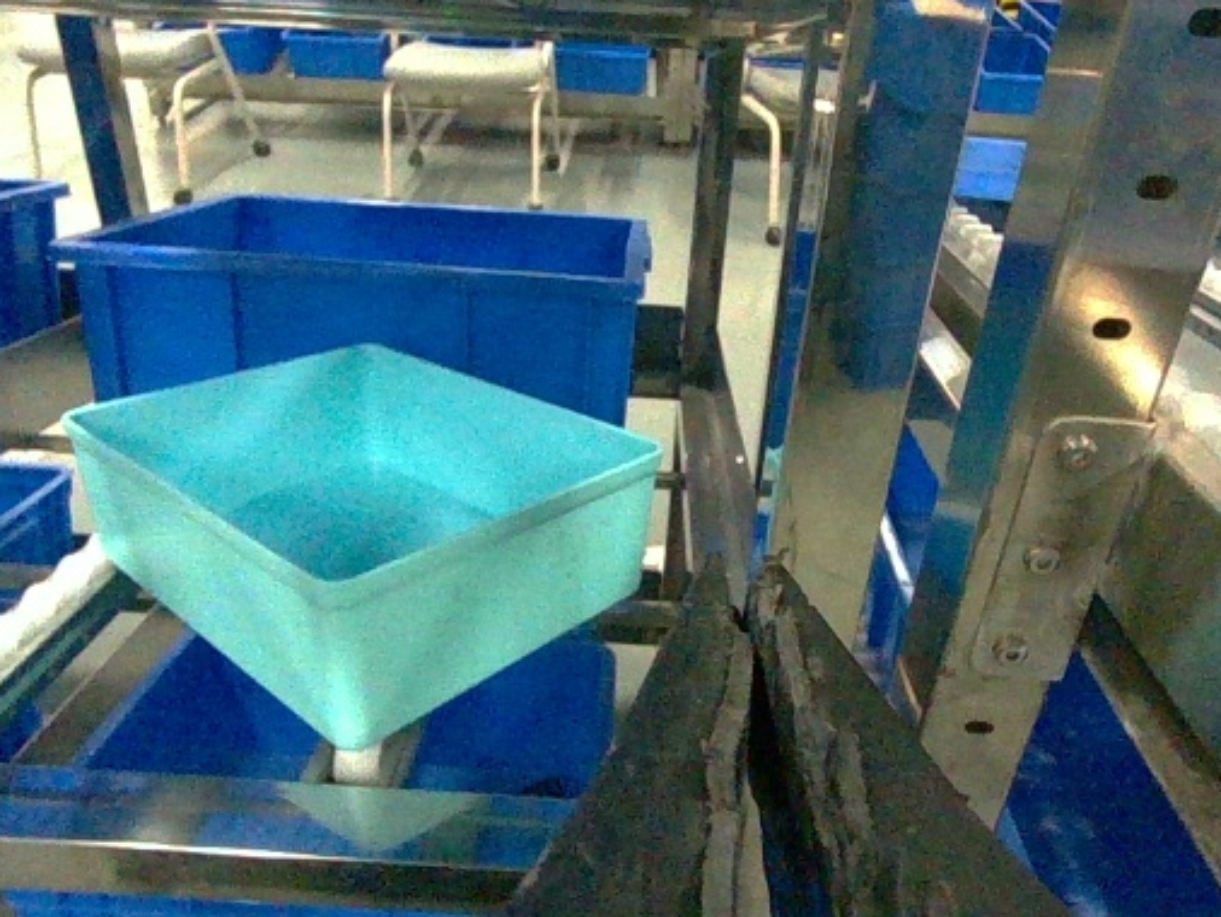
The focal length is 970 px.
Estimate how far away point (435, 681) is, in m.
0.519
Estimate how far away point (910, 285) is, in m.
0.300
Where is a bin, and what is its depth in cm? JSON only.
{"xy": [346, 507], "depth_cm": 73.5}
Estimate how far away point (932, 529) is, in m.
0.404
